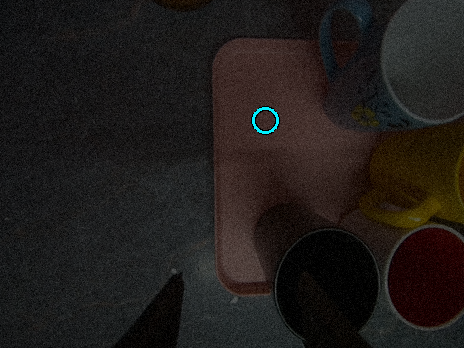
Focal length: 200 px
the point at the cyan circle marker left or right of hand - Right
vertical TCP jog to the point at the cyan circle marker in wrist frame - Up 4 centimetres
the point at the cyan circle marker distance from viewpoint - 23 centimetres
